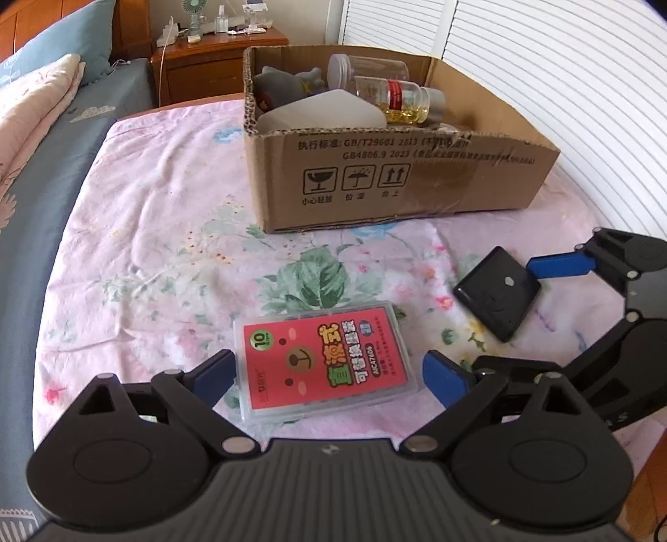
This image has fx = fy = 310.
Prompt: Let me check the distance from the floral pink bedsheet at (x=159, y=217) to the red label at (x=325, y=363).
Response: 6.4 in

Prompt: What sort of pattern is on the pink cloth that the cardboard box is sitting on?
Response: It has a floral pattern with green leaves and colourful flowers.

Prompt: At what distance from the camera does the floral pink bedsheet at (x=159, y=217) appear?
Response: 8.0 in

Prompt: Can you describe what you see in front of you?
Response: I see a bedroom with a flowery pink cloth on which sit an open cardboard box of items, a flat clear case with a red label and a small black object, with black gripper parts in the foreground.

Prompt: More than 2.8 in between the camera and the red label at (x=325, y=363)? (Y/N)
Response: Y

